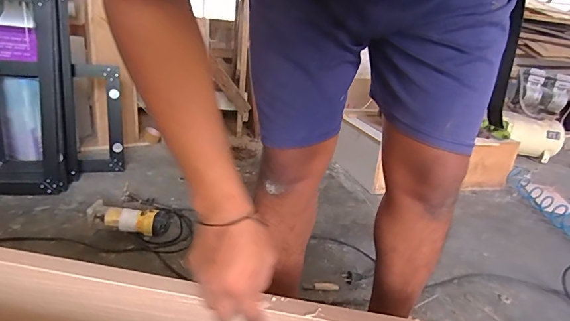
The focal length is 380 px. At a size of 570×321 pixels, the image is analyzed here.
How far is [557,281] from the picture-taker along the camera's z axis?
3.735ft

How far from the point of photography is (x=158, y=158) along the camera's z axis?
1.747m

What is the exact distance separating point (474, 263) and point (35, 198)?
1444mm

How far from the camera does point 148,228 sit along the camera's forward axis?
110.0cm

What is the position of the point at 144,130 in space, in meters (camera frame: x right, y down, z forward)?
(-0.711, -0.153, 1.919)

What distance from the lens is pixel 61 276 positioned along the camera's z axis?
473 millimetres

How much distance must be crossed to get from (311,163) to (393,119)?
0.455 feet

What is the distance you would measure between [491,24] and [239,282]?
443 mm

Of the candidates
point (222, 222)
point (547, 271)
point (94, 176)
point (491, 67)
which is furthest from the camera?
point (94, 176)

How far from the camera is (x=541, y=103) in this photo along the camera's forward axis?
7.135 ft

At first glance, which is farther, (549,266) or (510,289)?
(549,266)

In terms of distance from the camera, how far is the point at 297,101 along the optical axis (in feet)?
1.713

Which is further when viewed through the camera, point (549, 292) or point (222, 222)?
point (549, 292)

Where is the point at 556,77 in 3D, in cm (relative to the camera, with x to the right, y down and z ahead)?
(155.0, -47.5, 216.0)

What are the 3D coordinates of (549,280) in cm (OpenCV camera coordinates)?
(80.4, 36.5, 114.9)

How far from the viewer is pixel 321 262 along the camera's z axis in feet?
3.646

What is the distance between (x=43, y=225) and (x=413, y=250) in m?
1.099

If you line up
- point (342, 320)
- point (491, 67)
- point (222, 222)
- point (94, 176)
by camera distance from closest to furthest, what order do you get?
point (222, 222) → point (342, 320) → point (491, 67) → point (94, 176)

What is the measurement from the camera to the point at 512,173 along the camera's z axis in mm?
1759

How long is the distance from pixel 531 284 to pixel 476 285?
0.175 meters

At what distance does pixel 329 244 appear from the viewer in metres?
1.188

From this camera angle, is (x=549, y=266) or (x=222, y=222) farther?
(x=549, y=266)

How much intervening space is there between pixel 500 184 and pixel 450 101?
4.739 feet
